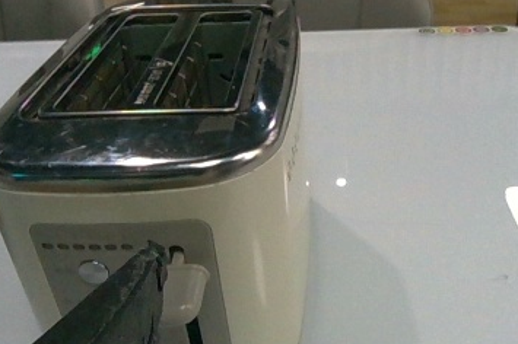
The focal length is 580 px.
[request] How far away from the fingertips is the toaster @ (158, 187)?
[reply] 17.5cm
